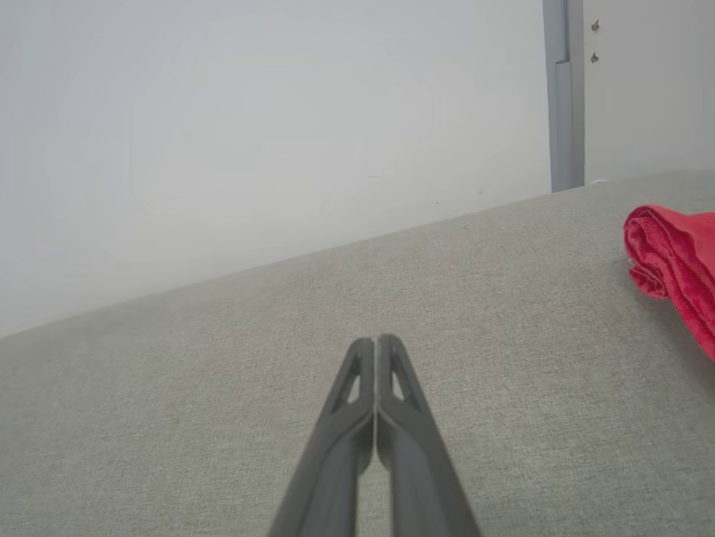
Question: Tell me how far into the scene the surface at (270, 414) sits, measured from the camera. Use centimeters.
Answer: 27.7 cm

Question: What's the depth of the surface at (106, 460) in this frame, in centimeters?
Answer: 28.9 cm

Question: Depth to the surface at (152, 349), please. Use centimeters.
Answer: 39.8 cm

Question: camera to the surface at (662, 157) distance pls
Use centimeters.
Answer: 60.1 cm

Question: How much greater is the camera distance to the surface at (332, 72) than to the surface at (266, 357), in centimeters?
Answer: 23.5 cm

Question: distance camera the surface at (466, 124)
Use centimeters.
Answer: 60.2 cm

